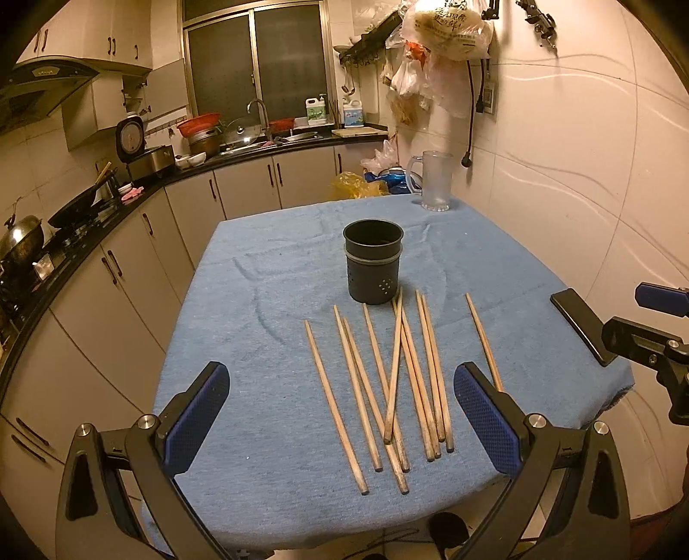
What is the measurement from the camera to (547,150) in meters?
0.440

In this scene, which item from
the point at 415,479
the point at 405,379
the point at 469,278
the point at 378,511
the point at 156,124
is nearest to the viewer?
the point at 378,511

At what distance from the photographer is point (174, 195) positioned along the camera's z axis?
132.8cm

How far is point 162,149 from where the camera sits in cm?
116.6

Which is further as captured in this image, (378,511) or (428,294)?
(428,294)

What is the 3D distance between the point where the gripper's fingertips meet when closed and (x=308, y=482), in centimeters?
16.4

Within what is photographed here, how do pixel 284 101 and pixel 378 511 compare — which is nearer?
pixel 378 511

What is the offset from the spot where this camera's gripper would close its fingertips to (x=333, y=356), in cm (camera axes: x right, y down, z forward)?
(-1.0, 4.9, 18.5)

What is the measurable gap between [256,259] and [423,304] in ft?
1.072

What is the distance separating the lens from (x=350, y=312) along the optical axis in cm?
37.4

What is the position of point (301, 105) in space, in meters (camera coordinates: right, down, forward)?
(-0.319, -1.414, 1.698)

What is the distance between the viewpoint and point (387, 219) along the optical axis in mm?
608

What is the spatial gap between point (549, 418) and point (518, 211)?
0.614 m

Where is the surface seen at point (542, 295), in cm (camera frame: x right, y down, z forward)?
(34.8, 1.4, 36.6)

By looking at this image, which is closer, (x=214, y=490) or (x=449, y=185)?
(x=214, y=490)

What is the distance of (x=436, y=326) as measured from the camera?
341 millimetres

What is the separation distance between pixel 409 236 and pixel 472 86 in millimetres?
596

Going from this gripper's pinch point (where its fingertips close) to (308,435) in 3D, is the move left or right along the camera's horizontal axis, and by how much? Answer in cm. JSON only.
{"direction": "left", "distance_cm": 3.5}

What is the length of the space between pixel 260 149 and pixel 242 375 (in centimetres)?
144.4

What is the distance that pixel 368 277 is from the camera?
35.4cm

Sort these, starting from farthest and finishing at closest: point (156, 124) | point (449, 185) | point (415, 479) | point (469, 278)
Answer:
point (156, 124), point (449, 185), point (469, 278), point (415, 479)

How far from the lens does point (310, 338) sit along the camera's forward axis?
1.109ft

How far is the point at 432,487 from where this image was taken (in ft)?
0.597

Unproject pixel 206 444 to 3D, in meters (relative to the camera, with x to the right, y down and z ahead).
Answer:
(-0.148, 0.170, 0.222)

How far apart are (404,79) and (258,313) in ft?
3.582

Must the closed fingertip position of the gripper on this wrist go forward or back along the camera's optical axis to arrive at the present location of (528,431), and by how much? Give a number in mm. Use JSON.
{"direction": "back", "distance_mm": 74}

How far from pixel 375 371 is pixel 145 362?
3.756ft
